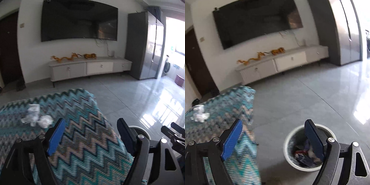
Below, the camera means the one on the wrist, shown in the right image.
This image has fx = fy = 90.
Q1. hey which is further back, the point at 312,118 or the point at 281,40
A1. the point at 281,40

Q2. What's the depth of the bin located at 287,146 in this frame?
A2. 385 mm

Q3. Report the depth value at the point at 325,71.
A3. 1473 mm

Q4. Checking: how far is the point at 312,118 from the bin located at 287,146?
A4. 476 mm

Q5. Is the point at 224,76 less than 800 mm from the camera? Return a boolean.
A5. false

